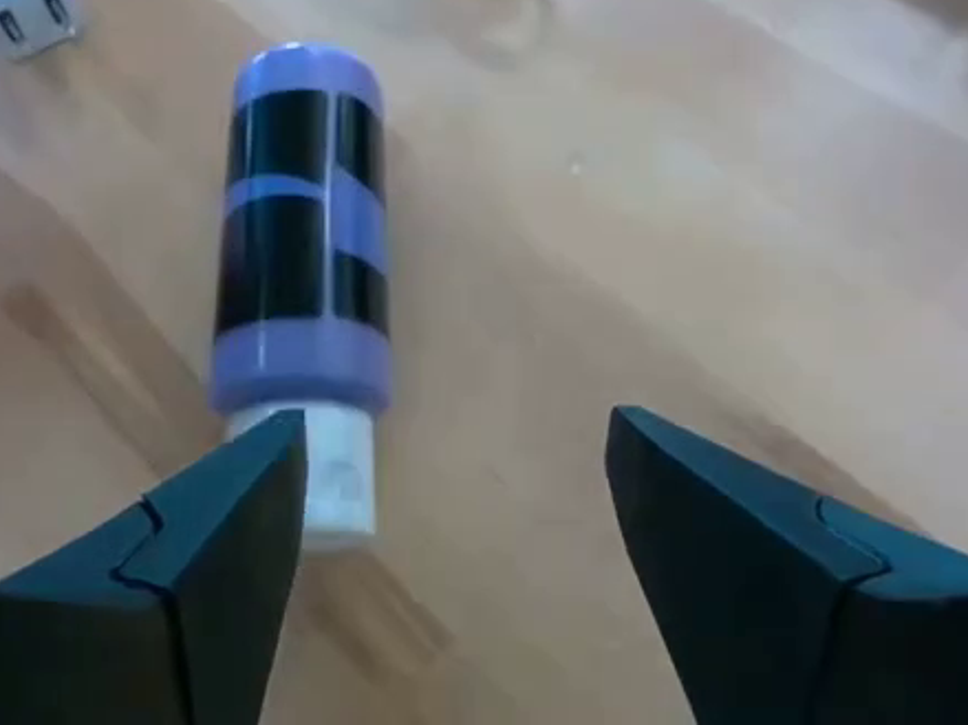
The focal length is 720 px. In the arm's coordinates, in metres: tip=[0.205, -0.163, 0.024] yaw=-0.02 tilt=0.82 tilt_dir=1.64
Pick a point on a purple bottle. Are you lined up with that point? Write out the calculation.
Purple bottle: pixel (298, 263)
Where the gripper would land, going straight down: (477, 496)
Gap right in the image ≈ -0.030 m
Gap up in the image ≈ 0.034 m
Image right, in the arm's axes = (cos(yaw), sin(yaw)) = (cos(-0.02), sin(-0.02)) = (1.000, -0.020)
Image up, in the arm's axes = (-sin(yaw), cos(yaw)) = (0.020, 1.000)
Move = gap right × image right + gap up × image up = -0.030 × (1.000, -0.020) + 0.034 × (0.020, 1.000) = (-0.029, 0.035) m
New position = tip + move = (0.205, -0.163) + (-0.029, 0.035) = (0.176, -0.128) m
Distance to move = √((-0.029)² + 0.035²) = 0.045 m
Lined up (within 0.02 m)? 0.045 ≥ 0.02, so no
